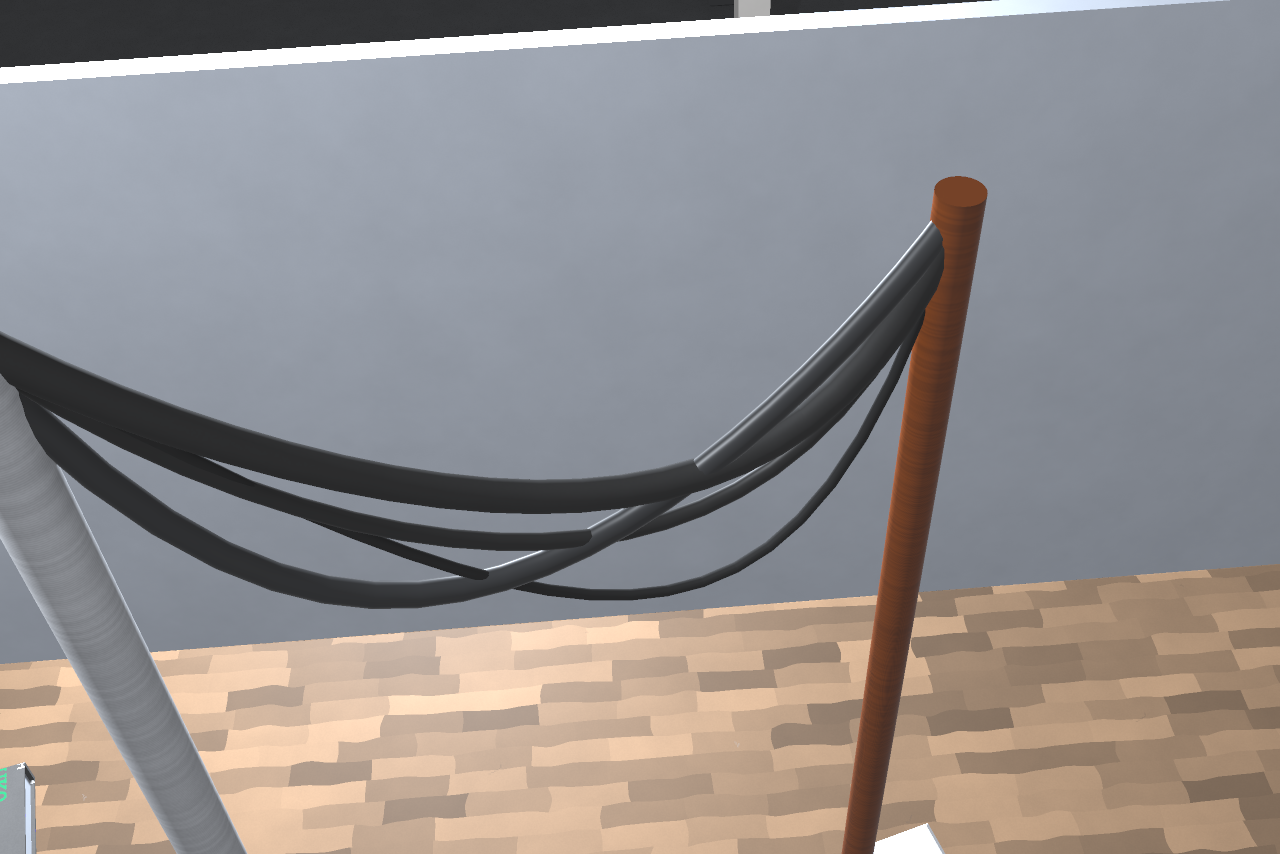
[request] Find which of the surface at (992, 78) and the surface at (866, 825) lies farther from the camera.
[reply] The surface at (992, 78).
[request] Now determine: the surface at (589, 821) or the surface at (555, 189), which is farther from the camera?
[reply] The surface at (555, 189).
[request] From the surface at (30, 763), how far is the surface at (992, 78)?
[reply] 708 millimeters.
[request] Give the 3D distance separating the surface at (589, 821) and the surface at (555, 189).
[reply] 445 millimeters.
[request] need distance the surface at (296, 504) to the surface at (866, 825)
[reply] 307 millimeters.
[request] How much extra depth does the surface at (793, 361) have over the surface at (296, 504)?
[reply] 744 millimeters.
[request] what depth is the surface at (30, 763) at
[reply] 713 millimeters.
